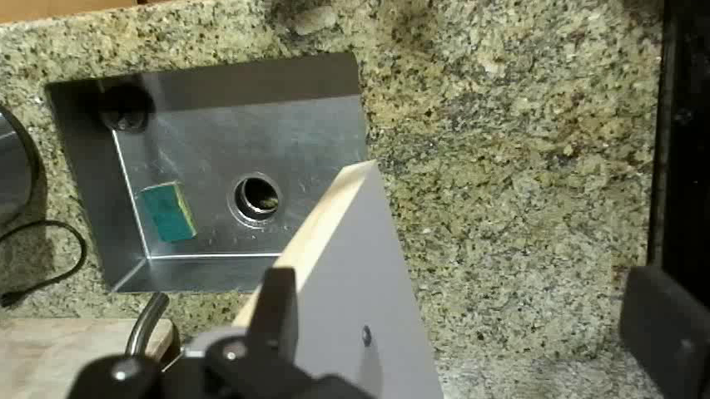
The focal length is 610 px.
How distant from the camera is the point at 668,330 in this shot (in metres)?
0.14

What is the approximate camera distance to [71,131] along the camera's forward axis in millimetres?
1025

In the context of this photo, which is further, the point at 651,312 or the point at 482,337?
the point at 482,337

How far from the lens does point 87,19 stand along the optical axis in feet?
3.03

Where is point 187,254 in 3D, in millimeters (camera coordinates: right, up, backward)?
(-336, -112, -1219)

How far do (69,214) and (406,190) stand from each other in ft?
1.93

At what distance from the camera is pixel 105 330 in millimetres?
1093

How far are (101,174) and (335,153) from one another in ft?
1.38

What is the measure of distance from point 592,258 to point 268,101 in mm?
600

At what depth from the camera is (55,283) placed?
1.12 m

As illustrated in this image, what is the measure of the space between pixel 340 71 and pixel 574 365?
61.4cm

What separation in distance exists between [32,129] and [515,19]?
774mm

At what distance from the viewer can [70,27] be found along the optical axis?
932 mm

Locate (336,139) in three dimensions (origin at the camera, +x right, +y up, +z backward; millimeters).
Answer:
(-33, 107, -1097)

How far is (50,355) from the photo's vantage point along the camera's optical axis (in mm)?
1045

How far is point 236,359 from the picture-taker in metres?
0.11

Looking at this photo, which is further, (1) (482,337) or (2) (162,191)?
(2) (162,191)

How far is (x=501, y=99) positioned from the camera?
85.8 cm

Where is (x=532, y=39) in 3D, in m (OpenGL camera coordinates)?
(0.234, 0.211, -0.824)

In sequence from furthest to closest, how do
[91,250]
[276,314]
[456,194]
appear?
[91,250] → [456,194] → [276,314]

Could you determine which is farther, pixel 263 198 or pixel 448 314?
pixel 263 198

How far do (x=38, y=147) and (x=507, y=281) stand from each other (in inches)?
31.29

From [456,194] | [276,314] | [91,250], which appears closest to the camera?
[276,314]
